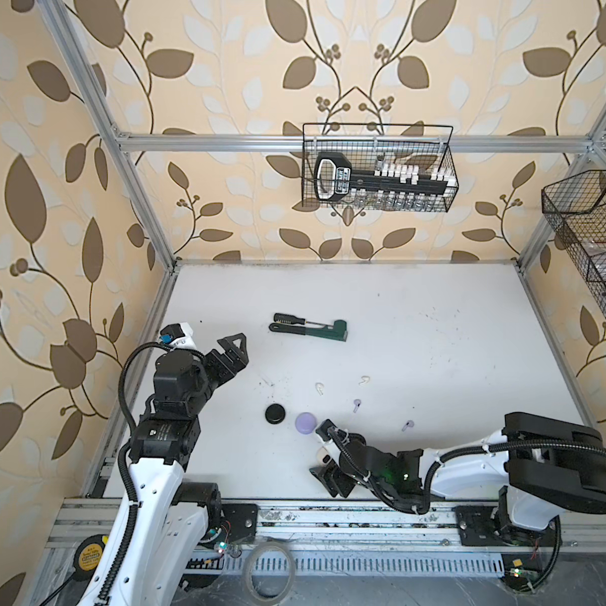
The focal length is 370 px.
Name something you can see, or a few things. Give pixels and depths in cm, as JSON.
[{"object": "grey tape roll", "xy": [269, 546], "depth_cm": 69.5}, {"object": "socket set rail in basket", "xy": [388, 184], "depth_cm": 84.6}]
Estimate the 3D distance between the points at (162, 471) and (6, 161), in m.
0.602
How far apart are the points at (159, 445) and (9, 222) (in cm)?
48.4
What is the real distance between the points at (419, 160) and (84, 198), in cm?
80.3
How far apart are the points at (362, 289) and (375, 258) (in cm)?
17.7
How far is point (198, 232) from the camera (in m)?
1.177
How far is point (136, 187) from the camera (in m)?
1.028
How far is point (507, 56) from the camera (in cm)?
79.4
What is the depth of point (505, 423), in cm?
49.7
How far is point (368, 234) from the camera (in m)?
1.176
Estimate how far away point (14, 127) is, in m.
0.672
